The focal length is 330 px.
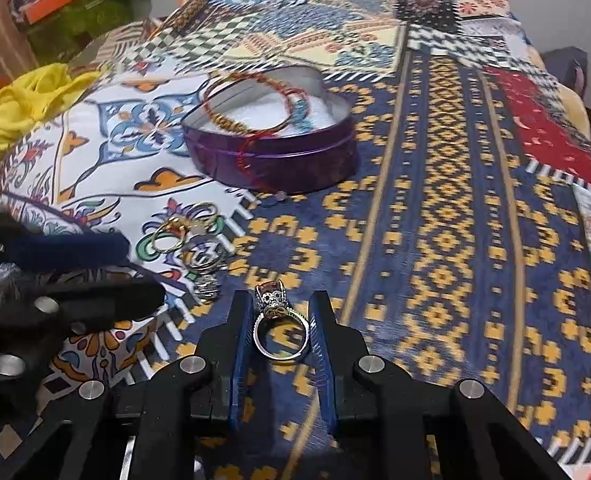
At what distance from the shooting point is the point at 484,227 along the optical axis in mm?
138

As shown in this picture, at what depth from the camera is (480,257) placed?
12.8 cm

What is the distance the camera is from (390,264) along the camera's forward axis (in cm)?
13.6

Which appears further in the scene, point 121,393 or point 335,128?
point 335,128

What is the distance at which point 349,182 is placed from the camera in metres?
0.171

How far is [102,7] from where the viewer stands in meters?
1.121

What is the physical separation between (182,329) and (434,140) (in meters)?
0.173

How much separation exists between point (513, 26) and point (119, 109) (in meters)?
0.682

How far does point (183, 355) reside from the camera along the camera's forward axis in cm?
11.8

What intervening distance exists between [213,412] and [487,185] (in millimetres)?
165

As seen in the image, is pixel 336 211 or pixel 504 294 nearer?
pixel 504 294

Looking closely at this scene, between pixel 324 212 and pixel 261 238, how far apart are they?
0.033m

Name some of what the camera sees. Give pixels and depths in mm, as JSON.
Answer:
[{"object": "patchwork bedspread", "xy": [473, 199], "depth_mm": 149}, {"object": "purple heart-shaped tin", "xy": [273, 151], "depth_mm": 154}, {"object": "cluttered shelf", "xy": [72, 1], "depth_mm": 955}, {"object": "stone", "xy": [271, 297], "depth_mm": 130}]

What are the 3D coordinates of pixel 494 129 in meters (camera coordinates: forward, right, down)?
(0.184, 0.135, -0.072)

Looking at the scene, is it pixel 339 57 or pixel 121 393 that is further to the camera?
pixel 339 57

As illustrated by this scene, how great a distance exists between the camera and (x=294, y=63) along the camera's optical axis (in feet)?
0.864

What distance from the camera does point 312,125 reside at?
0.179 m

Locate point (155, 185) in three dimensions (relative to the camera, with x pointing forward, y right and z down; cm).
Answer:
(18.2, -8.3, -3.2)
